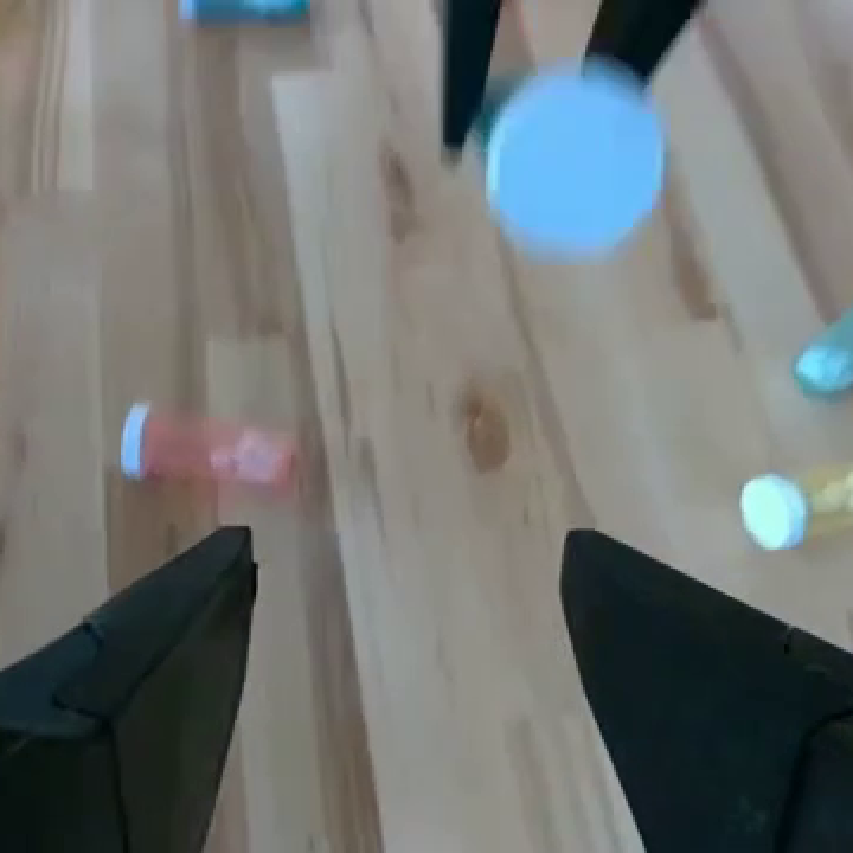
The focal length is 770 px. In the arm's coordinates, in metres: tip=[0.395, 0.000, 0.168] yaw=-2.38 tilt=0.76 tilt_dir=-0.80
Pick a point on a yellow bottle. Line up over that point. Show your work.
Yellow bottle: pixel (799, 508)
Spot straight below the gripper: (391, 687)
Error right in the image ≈ 0.146 m
Error up in the image ≈ 0.058 m
Image right, in the arm's axes = (cos(yaw), sin(yaw)) = (cos(-2.38), sin(-2.38)) = (-0.724, -0.690)
Image up, in the arm's axes = (-sin(yaw), cos(yaw)) = (0.690, -0.724)
Move = error right × image right + error up × image up = 0.146 × (-0.724, -0.690) + 0.058 × (0.690, -0.724) = (-0.066, -0.143) m
Goal = tip + move = (0.395, 0.000) + (-0.066, -0.143) = (0.329, -0.143) m
Length of the move = √((-0.066)² + (-0.143)²) = 0.157 m
Already lined up (within 0.02 m)? 0.157 ≥ 0.02, so no
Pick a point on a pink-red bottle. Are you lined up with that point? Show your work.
Pink-red bottle: pixel (176, 449)
Spot straight below the gripper: (391, 687)
Error right in the image ≈ -0.083 m
Error up in the image ≈ 0.089 m
Image right, in the arm's axes = (cos(yaw), sin(yaw)) = (cos(-2.38), sin(-2.38)) = (-0.724, -0.690)
Image up, in the arm's axes = (-sin(yaw), cos(yaw)) = (0.690, -0.724)
Move = error right × image right + error up × image up = -0.083 × (-0.724, -0.690) + 0.089 × (0.690, -0.724) = (0.122, -0.007) m
Goal = tip + move = (0.395, 0.000) + (0.122, -0.007) = (0.517, -0.007) m
Length of the move = √(0.122² + (-0.007)²) = 0.122 m
Lined up (within 0.02 m)? 0.122 ≥ 0.02, so no
